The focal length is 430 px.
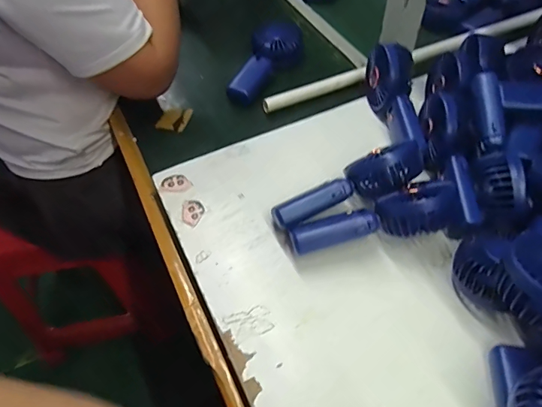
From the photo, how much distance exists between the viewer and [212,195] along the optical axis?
1.747 feet

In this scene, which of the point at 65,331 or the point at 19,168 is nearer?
the point at 19,168

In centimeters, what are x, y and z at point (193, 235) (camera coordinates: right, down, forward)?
(-9.1, 3.7, 49.7)

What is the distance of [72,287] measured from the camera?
144.8 cm

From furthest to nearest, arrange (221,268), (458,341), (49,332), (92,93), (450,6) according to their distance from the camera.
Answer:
(49,332)
(450,6)
(92,93)
(221,268)
(458,341)

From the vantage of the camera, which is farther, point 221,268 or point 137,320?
point 137,320

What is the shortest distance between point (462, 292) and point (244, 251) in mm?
237

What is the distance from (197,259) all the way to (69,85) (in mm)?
353

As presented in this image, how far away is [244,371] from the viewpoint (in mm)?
402

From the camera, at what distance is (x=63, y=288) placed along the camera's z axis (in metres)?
1.438

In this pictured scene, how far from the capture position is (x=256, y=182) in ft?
1.781

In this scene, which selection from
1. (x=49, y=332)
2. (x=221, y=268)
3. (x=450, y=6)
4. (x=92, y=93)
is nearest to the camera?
(x=221, y=268)

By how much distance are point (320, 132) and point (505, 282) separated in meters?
0.305

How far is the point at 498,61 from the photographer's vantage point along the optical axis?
0.599 m

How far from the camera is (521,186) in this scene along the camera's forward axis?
445 mm

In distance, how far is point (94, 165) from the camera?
0.699 meters

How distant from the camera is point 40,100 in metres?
0.625

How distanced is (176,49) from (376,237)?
0.399 m

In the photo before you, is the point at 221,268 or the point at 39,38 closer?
the point at 221,268

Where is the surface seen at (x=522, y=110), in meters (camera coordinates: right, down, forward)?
(0.314, -0.116, 0.530)

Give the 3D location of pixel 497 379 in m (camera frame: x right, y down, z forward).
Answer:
(0.200, 0.155, 0.376)

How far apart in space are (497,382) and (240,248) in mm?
279

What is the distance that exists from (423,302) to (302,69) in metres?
0.451
